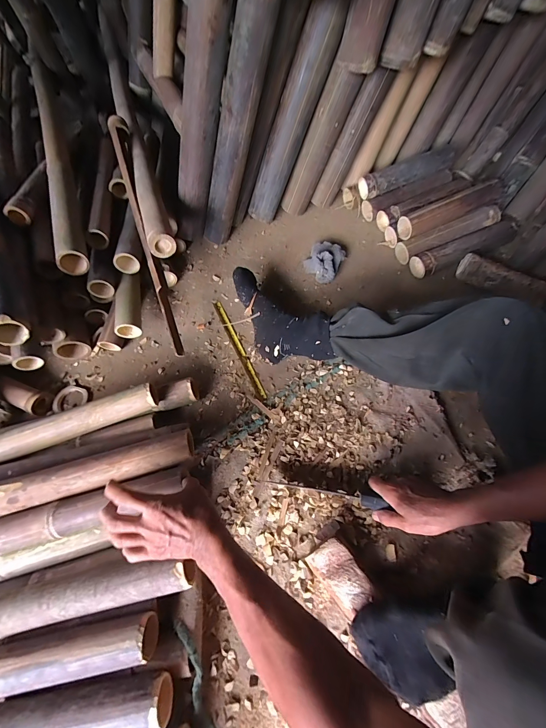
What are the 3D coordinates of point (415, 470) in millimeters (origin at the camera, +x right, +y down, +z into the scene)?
(273, 205, 571)

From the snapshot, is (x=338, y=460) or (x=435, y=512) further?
(x=338, y=460)

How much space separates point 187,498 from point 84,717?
0.285m

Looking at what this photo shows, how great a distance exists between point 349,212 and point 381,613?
0.930 meters

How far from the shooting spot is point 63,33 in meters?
1.092

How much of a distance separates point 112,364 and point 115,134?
0.587 metres

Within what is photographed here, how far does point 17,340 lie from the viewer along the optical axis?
1.756ft

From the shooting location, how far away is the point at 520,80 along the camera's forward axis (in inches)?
31.07

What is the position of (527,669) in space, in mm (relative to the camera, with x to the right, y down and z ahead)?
(121, 145, 139)

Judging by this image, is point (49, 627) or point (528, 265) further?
point (528, 265)

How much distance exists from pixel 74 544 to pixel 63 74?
1.474 m

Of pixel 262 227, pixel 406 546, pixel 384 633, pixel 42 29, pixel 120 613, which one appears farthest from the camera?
pixel 42 29

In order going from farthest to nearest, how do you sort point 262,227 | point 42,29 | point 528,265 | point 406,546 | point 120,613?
1. point 42,29
2. point 262,227
3. point 528,265
4. point 406,546
5. point 120,613

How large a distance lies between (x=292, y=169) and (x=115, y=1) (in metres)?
1.024

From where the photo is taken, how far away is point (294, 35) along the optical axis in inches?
24.44

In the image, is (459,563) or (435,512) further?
(459,563)

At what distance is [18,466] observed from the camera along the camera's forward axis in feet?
1.765

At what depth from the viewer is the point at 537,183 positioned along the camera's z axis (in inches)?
30.29

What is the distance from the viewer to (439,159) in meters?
0.845

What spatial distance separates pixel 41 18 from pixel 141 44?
360 millimetres

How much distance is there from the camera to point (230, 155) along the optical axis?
694 millimetres

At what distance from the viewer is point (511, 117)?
0.814 meters

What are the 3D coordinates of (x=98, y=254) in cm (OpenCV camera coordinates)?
(-40.4, -25.2, 71.6)
